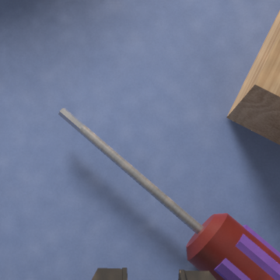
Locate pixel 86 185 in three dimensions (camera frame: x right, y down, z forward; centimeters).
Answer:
(-1.9, 1.7, 16.9)

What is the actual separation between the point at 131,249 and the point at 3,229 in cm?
4.6

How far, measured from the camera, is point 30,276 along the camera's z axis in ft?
0.52

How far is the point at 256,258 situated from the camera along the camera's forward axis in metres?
0.15

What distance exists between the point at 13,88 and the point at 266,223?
107 millimetres

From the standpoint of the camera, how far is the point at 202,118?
18.2 centimetres

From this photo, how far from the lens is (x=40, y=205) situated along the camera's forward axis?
0.16 m

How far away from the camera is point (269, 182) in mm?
177

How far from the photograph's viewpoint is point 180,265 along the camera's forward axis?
0.16m

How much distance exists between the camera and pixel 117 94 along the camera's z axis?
0.592 ft

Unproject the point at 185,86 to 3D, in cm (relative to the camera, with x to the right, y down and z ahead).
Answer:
(1.8, -2.1, 18.5)

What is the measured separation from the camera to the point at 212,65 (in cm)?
18.9

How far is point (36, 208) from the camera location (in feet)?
0.54

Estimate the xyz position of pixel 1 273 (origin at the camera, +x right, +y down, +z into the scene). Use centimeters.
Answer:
(-4.8, 4.6, 15.6)
